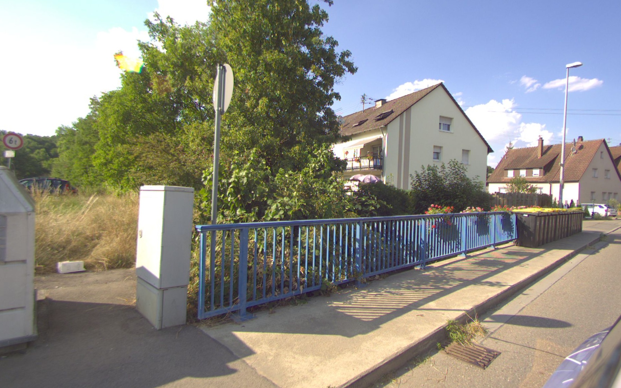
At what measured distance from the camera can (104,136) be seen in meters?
17.6

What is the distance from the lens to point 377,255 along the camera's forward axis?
58.8ft

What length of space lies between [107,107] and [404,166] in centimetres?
2147

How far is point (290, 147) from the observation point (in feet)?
47.9

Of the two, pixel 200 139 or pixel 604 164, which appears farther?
pixel 604 164

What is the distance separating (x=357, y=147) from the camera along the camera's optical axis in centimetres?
2777

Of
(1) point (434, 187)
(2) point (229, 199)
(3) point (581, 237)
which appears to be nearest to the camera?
(2) point (229, 199)

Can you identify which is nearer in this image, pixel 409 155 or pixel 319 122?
pixel 319 122

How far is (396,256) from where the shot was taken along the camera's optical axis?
1730 cm

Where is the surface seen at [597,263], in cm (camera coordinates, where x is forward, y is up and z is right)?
(812, -160, 690)

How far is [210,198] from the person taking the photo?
590 centimetres

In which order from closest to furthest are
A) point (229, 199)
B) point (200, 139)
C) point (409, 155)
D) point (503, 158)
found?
point (229, 199) → point (200, 139) → point (409, 155) → point (503, 158)

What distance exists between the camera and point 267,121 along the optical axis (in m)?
13.4

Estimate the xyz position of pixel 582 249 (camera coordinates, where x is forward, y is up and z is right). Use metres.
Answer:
(10.28, -1.61, 8.28)

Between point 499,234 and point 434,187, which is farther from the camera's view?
point 434,187

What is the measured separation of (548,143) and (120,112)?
56.1m

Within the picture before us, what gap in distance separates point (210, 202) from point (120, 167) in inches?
526

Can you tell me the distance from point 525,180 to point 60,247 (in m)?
51.9

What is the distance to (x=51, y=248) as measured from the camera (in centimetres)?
607

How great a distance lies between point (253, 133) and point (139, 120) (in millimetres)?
9619

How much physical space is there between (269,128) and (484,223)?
8.60m

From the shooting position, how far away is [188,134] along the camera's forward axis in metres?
12.9

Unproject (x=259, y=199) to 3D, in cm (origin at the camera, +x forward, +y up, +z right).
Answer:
(595, -9, -91)
